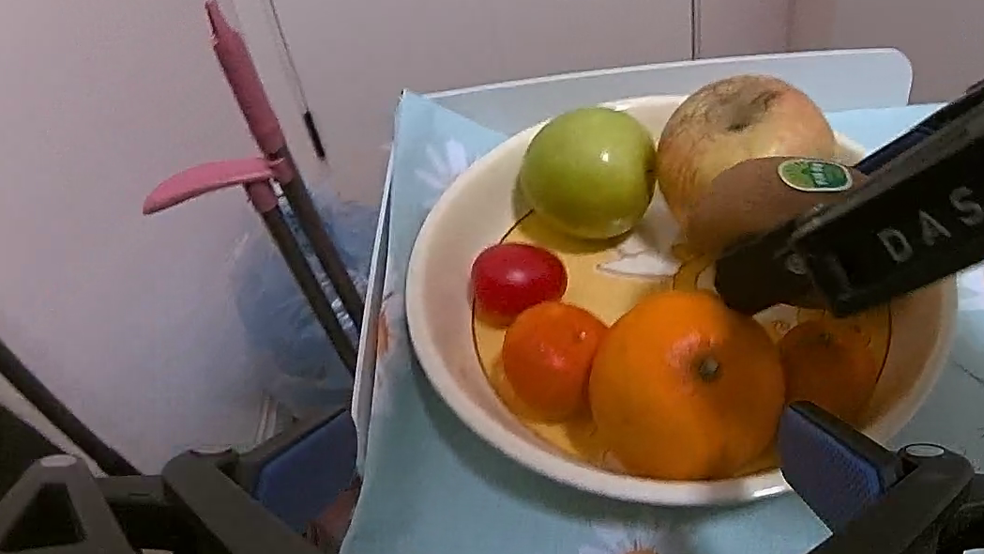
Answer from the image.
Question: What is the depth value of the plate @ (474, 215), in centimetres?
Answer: About 28.6 cm from the camera.

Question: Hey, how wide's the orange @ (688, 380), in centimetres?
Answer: I'd estimate 5.7 cm.

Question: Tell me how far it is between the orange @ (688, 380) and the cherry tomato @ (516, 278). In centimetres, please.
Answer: Close to 8.7 cm.

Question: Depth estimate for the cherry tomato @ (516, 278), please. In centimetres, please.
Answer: 25.3 cm or so.

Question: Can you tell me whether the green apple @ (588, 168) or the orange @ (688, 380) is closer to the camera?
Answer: the orange

